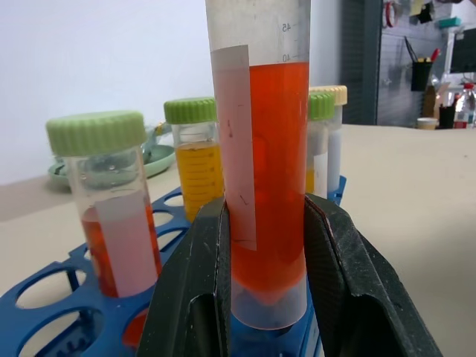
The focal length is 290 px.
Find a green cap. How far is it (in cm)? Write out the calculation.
Position in the image: (88, 134)
Edges: (49, 139), (143, 127)
Span in pixels = √((143 − 49)² + (139 − 127)²) = 95 px
True span ≈ 3.3 cm
Distance from the camera = focal length × true span ÷ span in pixels = 290 × 3.3 ÷ 95 = 10.1 cm
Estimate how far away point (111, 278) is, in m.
0.119
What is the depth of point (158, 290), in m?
0.061
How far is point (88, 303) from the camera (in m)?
0.120
